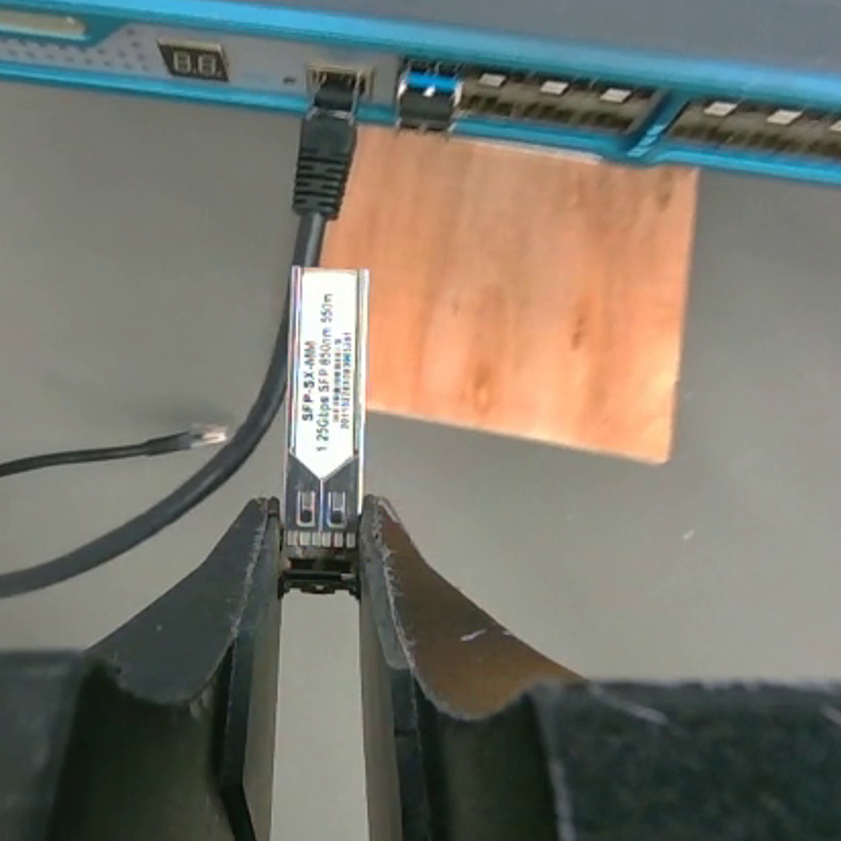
<question>For the port at x=203, y=62 and the silver labelled module, which is farther from the camera?</question>
<answer>the port</answer>
